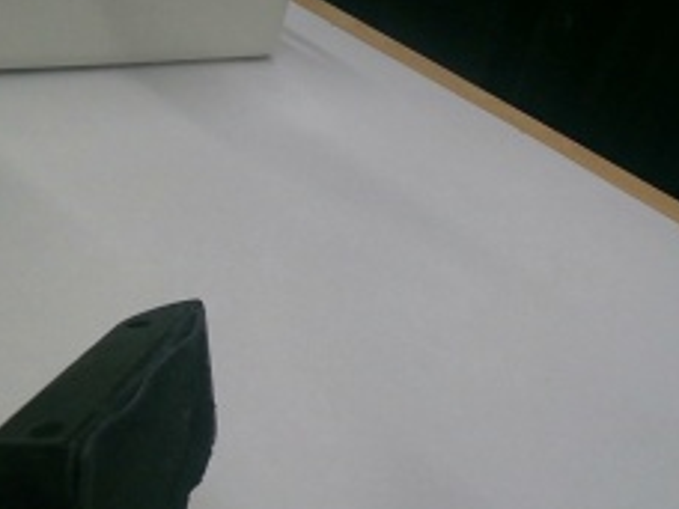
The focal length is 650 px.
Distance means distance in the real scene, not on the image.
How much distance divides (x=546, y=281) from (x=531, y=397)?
0.290 feet

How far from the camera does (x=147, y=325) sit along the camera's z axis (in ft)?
0.295

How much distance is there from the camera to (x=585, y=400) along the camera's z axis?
249mm

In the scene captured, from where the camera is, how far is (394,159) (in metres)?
0.387

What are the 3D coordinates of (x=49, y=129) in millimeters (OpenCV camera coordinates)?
(-133, -57, 320)

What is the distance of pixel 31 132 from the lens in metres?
0.315

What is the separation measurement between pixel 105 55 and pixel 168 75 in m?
0.035

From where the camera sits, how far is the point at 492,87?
1579 millimetres

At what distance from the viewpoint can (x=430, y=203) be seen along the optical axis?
0.352 m

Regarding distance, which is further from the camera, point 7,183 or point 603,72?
point 603,72

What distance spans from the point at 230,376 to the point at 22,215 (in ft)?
0.364

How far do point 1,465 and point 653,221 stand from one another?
0.418 m

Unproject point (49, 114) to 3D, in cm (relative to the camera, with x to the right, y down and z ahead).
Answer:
(-13.8, -6.6, 33.2)

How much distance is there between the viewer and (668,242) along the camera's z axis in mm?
386

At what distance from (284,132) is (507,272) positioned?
152 mm

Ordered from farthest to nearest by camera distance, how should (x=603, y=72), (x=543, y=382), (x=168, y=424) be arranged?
(x=603, y=72) > (x=543, y=382) > (x=168, y=424)

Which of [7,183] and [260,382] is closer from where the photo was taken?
[260,382]

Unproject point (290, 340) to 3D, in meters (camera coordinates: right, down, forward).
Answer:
(-0.017, 0.032, 0.241)

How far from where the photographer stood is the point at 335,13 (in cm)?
67.1

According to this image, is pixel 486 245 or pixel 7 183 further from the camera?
pixel 486 245

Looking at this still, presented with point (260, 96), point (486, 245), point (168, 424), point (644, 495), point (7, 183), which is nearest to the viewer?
point (168, 424)

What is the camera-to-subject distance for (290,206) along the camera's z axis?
316mm
